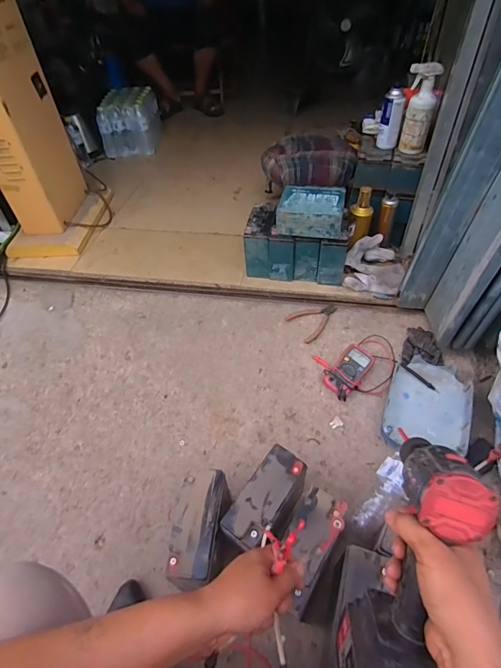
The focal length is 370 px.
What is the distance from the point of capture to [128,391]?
100.3 centimetres

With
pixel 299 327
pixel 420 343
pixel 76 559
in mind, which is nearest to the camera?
pixel 76 559

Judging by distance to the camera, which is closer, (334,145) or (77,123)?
(334,145)

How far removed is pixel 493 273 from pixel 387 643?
70.5 centimetres

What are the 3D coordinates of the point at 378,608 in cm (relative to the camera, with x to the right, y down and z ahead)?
(12.1, 25.9, 35.2)

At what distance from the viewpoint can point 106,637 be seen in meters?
0.307

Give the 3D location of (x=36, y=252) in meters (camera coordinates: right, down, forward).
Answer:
(-0.759, -0.289, 1.320)

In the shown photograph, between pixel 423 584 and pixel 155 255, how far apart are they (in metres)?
1.225

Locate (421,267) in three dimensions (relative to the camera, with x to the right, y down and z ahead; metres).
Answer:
(0.431, -0.168, 0.939)

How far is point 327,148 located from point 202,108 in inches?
53.66

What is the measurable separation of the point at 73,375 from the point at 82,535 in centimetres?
42.3

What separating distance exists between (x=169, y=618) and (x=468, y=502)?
275 mm

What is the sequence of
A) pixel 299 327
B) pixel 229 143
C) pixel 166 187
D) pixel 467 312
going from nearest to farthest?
1. pixel 467 312
2. pixel 299 327
3. pixel 166 187
4. pixel 229 143

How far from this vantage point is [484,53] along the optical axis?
769 millimetres

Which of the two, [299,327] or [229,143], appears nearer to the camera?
[299,327]

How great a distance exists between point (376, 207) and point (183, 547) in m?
1.060

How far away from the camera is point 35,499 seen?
0.848 m

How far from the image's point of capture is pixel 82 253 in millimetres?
1331

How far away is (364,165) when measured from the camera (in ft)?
3.683

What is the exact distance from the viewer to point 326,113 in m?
2.232

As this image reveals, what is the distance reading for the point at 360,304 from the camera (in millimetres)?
1096

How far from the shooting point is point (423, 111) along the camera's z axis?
1.021 m

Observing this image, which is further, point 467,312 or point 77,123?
point 77,123
